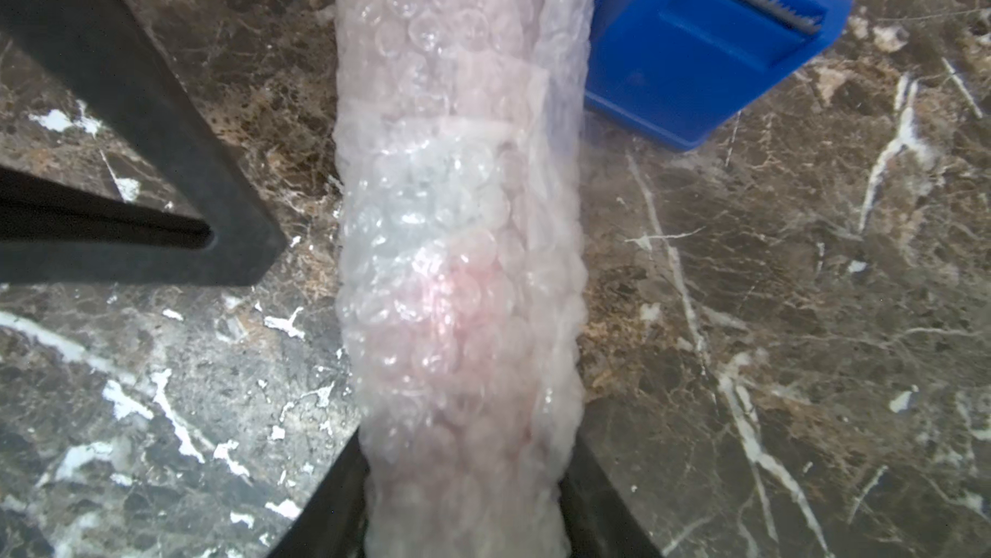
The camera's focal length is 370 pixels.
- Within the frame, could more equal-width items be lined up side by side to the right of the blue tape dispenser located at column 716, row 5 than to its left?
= no
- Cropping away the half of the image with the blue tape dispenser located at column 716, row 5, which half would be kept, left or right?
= left
